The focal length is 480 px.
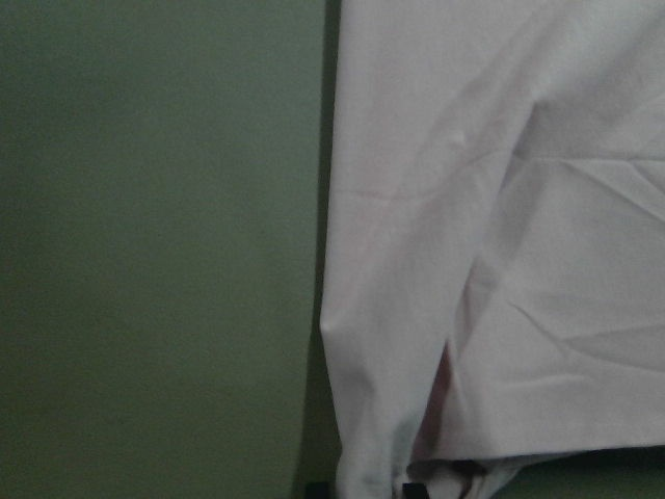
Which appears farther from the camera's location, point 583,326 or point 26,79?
point 583,326

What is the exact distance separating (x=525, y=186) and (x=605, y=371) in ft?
0.266

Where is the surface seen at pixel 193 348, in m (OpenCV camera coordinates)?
(-0.048, 0.033, 0.166)

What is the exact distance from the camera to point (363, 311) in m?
0.171

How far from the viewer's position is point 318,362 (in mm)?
174

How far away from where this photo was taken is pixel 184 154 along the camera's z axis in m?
0.173

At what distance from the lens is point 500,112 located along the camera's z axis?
19.6 cm

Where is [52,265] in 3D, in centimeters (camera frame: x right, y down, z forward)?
(-9.4, 0.4, 16.1)

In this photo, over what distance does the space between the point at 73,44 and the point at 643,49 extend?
9.27 inches

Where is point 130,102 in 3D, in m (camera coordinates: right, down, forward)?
(-0.072, -0.053, 0.171)

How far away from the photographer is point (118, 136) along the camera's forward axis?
0.556 ft

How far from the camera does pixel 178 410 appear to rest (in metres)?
0.163

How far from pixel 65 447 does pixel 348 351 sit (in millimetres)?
97

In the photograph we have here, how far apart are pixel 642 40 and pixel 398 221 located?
0.145 metres

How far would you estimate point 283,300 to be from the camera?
0.173 m

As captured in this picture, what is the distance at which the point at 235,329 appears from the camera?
0.169 meters

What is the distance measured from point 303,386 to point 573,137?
0.492 feet

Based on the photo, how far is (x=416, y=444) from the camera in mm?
169

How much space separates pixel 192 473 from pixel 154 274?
0.223ft

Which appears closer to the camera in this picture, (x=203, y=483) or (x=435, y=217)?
(x=203, y=483)

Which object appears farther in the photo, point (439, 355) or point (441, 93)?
point (441, 93)
